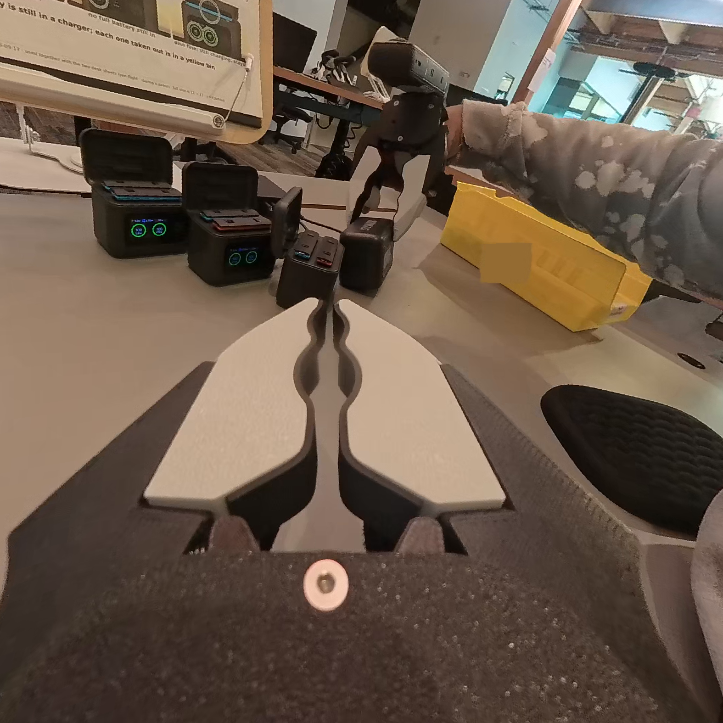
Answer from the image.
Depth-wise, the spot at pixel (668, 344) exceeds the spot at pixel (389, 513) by 0.53 m.
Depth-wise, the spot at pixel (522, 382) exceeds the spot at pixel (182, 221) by 0.05 m.
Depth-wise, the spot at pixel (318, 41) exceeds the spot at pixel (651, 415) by 3.91 m.
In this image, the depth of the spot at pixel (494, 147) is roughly 0.42 m.
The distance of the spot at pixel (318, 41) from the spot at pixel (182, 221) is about 5.59 m.
